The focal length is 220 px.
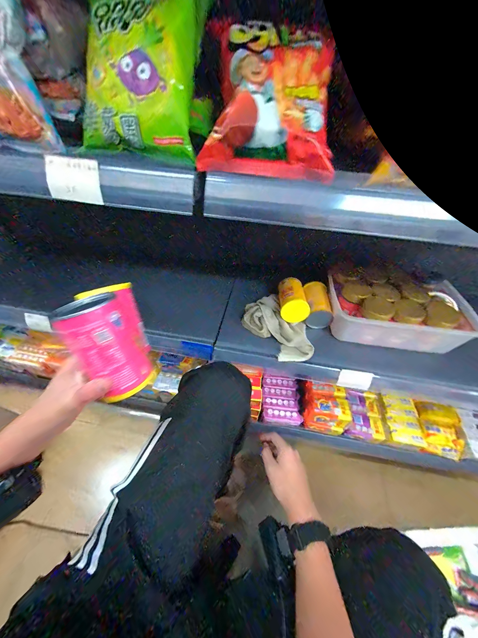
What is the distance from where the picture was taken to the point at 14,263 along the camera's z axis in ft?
2.99

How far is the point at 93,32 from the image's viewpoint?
0.24 m

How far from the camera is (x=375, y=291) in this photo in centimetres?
53.1

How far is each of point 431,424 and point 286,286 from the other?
63.2 centimetres

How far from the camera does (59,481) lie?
0.70m

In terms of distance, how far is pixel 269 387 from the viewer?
2.437ft

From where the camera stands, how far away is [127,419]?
2.870ft

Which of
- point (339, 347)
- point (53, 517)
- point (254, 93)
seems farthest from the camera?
point (53, 517)

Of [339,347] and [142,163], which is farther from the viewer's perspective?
[339,347]

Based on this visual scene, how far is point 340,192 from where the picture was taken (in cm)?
25.1

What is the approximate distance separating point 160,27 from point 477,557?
1318 millimetres

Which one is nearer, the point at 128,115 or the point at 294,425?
the point at 128,115

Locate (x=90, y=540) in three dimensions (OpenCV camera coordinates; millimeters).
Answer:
(-213, 318, 312)

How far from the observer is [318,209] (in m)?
0.26

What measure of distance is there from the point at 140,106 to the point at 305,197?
212mm

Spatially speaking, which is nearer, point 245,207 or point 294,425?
point 245,207

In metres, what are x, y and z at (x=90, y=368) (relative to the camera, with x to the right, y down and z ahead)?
(-0.158, 0.053, 0.232)

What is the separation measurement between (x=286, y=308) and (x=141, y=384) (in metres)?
0.36

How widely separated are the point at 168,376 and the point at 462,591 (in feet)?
3.17

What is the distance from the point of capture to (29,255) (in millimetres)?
893

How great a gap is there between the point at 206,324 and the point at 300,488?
14.80 inches

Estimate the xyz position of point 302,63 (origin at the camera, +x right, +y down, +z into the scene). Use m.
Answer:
(0.067, -0.269, 0.229)

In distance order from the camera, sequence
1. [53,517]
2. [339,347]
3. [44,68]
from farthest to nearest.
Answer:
[53,517]
[339,347]
[44,68]
